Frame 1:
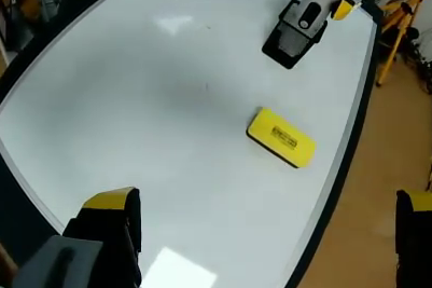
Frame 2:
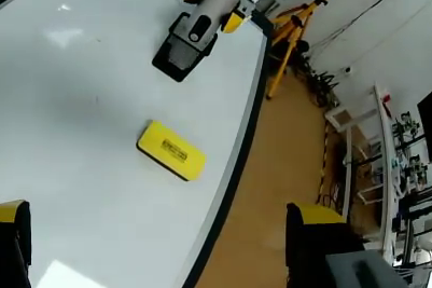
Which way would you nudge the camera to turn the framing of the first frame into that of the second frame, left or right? right
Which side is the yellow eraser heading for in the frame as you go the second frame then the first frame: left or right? right
